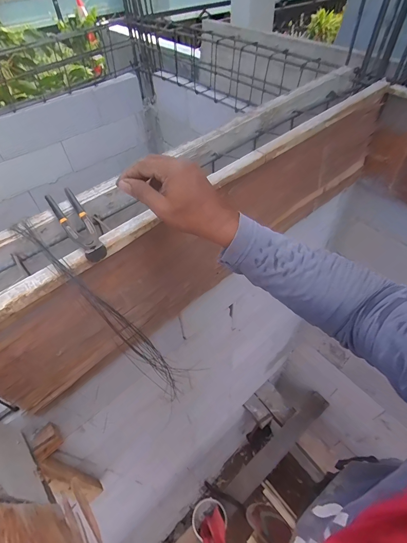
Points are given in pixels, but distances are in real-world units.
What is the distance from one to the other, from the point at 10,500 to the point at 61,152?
1.894 m

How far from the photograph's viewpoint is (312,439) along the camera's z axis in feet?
6.920

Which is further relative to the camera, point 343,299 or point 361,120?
point 361,120

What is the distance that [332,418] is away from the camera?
7.129ft

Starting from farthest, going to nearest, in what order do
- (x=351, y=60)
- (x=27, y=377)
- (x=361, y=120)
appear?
(x=351, y=60) → (x=361, y=120) → (x=27, y=377)

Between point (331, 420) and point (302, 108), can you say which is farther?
point (331, 420)

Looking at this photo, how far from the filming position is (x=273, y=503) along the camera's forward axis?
212.2cm

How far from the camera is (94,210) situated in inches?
21.92

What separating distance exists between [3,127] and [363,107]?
170.5 cm

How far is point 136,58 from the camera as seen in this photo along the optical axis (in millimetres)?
1844

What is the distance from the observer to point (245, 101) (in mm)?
1413

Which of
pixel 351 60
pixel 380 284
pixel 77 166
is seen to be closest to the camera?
pixel 380 284

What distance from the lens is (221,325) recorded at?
80.51 inches

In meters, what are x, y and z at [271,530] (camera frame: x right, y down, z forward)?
(0.264, 1.011, 1.159)

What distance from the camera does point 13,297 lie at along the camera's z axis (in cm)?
39.5

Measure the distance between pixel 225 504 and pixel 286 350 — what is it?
99.4 centimetres

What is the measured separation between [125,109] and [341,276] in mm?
1996

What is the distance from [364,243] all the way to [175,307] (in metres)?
0.872

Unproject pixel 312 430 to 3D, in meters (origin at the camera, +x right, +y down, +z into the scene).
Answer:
(0.795, 1.164, 2.169)

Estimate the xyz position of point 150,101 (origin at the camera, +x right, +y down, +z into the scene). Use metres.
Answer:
(-0.353, -1.138, 1.987)

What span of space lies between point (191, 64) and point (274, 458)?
2461mm

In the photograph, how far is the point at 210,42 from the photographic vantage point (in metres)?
1.404

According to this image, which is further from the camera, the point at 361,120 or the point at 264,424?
the point at 264,424
